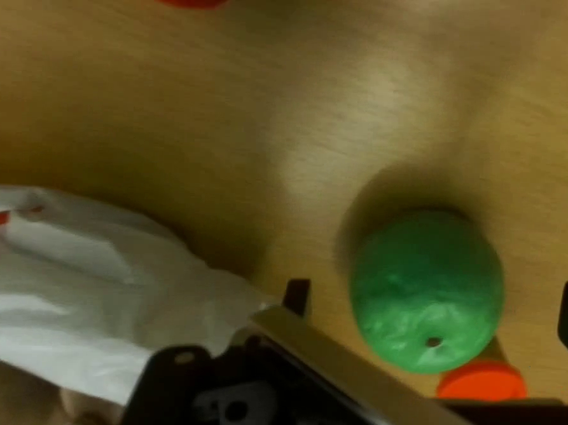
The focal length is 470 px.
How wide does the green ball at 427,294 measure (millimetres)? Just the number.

75

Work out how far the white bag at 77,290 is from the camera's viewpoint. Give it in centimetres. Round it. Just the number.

18

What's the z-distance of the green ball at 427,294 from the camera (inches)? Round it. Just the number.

8

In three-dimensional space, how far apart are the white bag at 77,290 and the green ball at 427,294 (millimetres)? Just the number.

141

